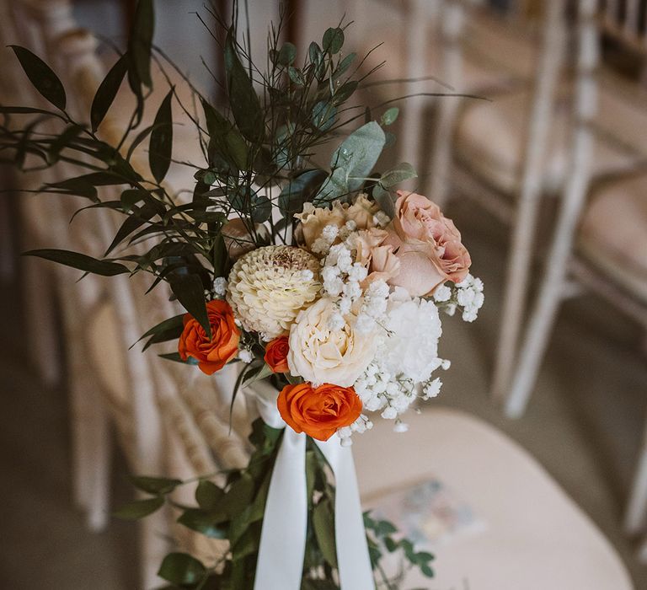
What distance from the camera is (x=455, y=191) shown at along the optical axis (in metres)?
2.19

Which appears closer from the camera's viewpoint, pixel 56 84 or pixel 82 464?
pixel 56 84

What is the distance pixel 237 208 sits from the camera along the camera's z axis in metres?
0.59

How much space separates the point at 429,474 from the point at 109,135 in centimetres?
64

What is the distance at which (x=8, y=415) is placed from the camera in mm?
1981

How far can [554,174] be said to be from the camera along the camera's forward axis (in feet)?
6.01

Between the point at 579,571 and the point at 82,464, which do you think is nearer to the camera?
the point at 579,571

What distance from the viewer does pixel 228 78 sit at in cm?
57

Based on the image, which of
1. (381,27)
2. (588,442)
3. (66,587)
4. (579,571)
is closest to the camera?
(579,571)

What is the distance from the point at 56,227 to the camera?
1.47 meters

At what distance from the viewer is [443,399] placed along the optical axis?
79.6 inches

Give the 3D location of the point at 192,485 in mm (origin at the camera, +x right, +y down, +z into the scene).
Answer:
(-192, 278, 1143)

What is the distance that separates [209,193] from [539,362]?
5.71 ft

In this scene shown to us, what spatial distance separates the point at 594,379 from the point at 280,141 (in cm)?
172

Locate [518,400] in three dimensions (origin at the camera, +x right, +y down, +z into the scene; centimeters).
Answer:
(50, 27, 198)

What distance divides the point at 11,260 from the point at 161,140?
2153mm

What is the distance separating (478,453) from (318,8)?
10.1 feet

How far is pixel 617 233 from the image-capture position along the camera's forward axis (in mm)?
1585

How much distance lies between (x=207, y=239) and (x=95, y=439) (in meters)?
1.16

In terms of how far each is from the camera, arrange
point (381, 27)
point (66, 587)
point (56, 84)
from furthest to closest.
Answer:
point (381, 27) → point (66, 587) → point (56, 84)

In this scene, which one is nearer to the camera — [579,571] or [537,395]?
[579,571]

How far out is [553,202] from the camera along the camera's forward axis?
2.86 meters

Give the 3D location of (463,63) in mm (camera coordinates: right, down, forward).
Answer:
(432, -712, 2404)
